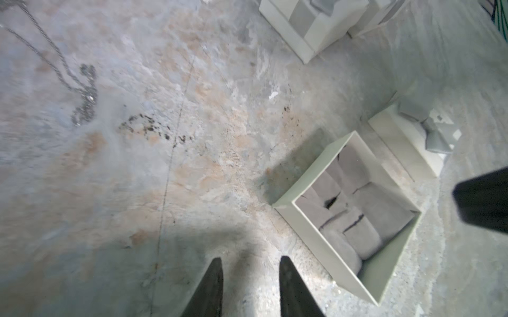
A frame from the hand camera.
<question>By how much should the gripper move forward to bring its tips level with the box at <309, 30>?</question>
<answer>12.5cm</answer>
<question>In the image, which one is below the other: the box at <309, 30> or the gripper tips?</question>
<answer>The gripper tips</answer>
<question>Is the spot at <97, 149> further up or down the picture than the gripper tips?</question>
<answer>Up</answer>
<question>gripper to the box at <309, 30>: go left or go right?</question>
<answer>Right</answer>
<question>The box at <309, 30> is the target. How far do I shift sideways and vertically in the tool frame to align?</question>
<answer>5.2cm to the right, 11.4cm up</answer>
